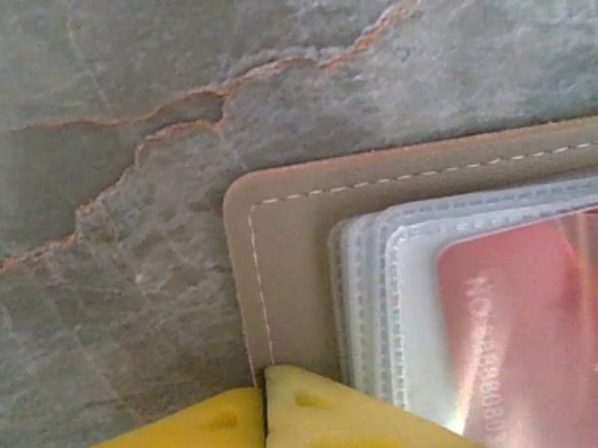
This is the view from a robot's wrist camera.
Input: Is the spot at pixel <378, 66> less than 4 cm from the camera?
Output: no
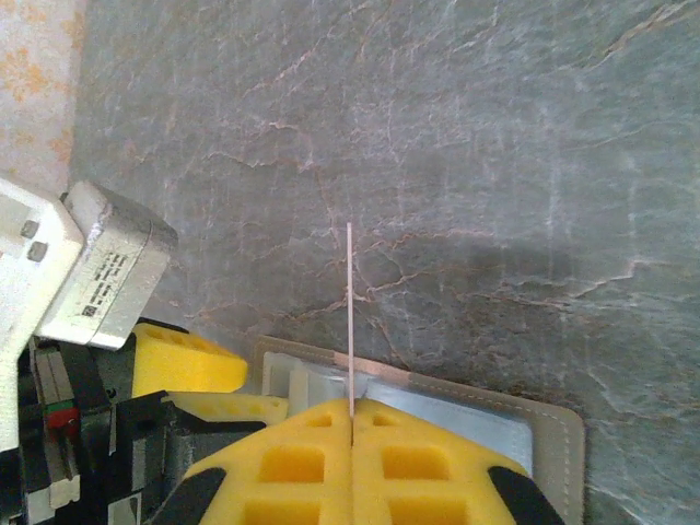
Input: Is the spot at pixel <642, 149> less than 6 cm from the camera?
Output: no
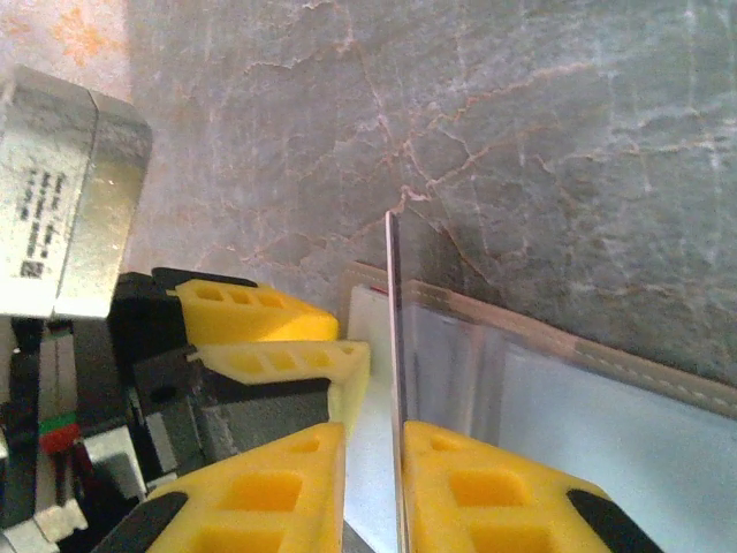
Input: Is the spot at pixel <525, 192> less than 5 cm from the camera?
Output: no
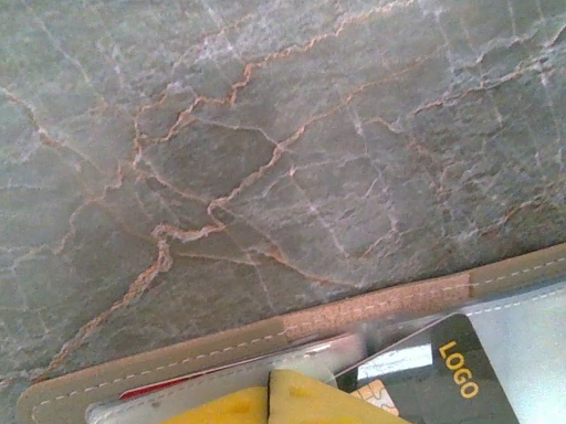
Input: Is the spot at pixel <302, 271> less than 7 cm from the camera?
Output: no
